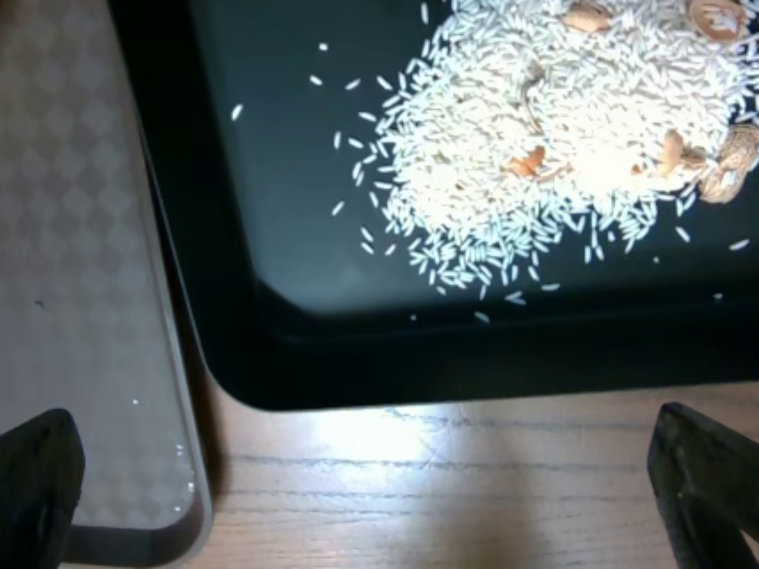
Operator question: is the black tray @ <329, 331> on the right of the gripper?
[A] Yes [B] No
B
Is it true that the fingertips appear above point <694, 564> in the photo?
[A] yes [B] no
A
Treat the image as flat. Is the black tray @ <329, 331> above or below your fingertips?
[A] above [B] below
A
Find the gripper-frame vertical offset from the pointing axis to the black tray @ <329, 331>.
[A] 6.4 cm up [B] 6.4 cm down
B
